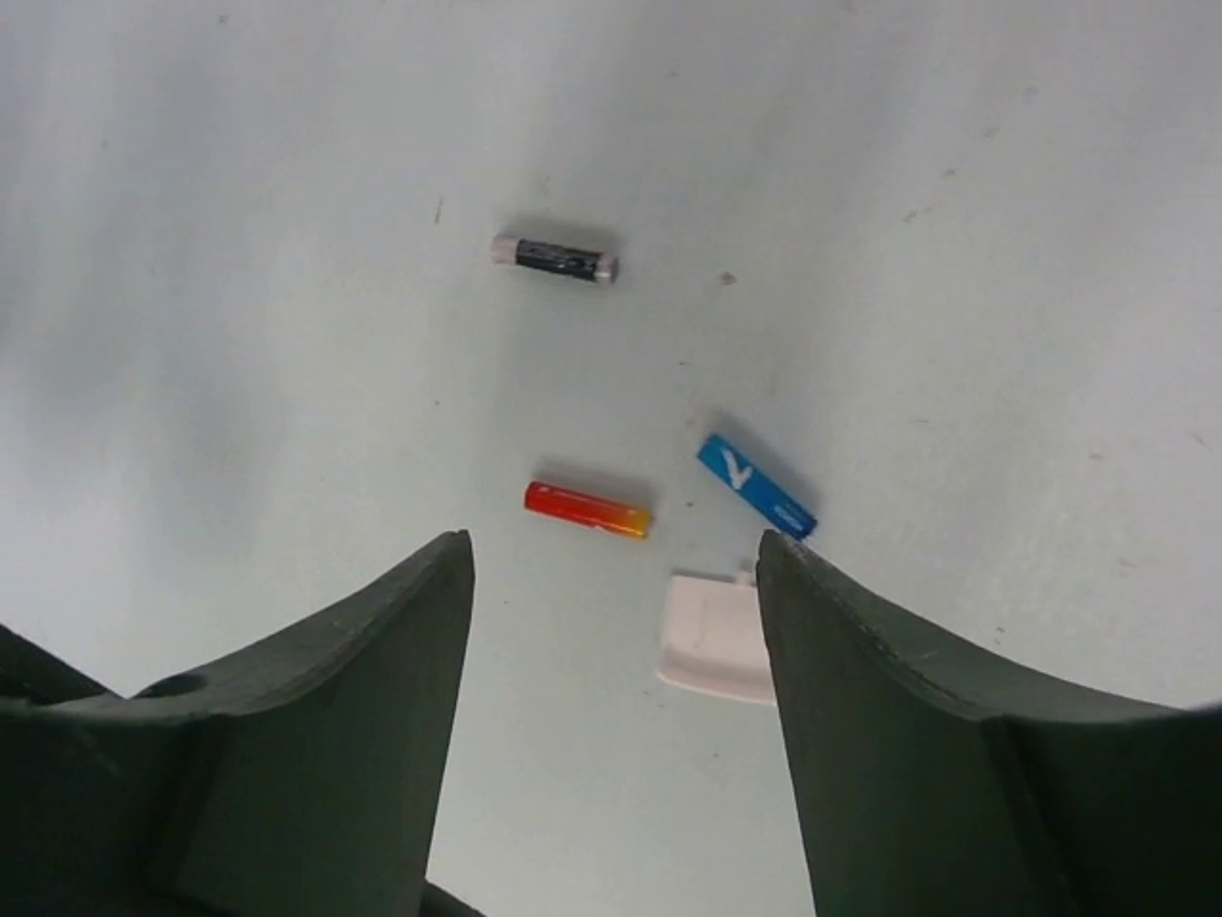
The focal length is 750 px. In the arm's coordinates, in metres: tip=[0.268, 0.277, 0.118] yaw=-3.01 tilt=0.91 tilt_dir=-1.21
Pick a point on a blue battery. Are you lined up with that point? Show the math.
Blue battery: pixel (718, 457)
Where the gripper would land, going straight down: (703, 509)
Offset right in the image ≈ 0.006 m
Offset up in the image ≈ 0.017 m
Image right, in the arm's axes = (cos(yaw), sin(yaw)) = (cos(-3.01), sin(-3.01)) = (-0.991, -0.131)
Image up, in the arm's axes = (-sin(yaw), cos(yaw)) = (0.131, -0.991)
Move = offset right × image right + offset up × image up = 0.006 × (-0.991, -0.131) + 0.017 × (0.131, -0.991) = (-0.004, -0.018) m
Target = tip + move = (0.268, 0.277) + (-0.004, -0.018) = (0.264, 0.259) m
Length of the move = √((-0.004)² + (-0.018)²) = 0.018 m
Lined up (within 0.02 m)? 0.018 < 0.02, so yes
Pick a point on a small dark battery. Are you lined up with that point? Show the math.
Small dark battery: pixel (541, 256)
Where the gripper would land, going straight down: (703, 509)
Offset right in the image ≈ -0.051 m
Offset up in the image ≈ 0.083 m
Image right, in the arm's axes = (cos(yaw), sin(yaw)) = (cos(-3.01), sin(-3.01)) = (-0.991, -0.131)
Image up, in the arm's axes = (-sin(yaw), cos(yaw)) = (0.131, -0.991)
Move = offset right × image right + offset up × image up = -0.051 × (-0.991, -0.131) + 0.083 × (0.131, -0.991) = (0.061, -0.076) m
Target = tip + move = (0.268, 0.277) + (0.061, -0.076) = (0.329, 0.201) m
Length of the move = √(0.061² + (-0.076)²) = 0.097 m
Lined up (within 0.02 m)? 0.097 ≥ 0.02, so no
